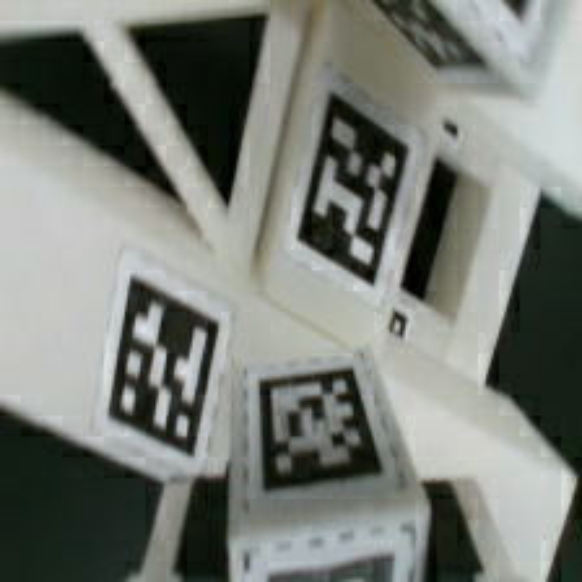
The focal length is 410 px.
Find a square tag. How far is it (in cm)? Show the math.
Position in the image: (167, 339)
Edge pixels: (108, 353), (218, 373)
Span in the image = √((218 - 108)² + (373 - 353)²) = 112 px
Actual span ≈ 2.4 cm
Depth = focal length × actual span / span in the image = 410 × 2.4 / 112 = 8.8 cm
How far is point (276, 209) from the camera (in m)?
0.094
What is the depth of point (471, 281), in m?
0.179
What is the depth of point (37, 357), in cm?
8.9
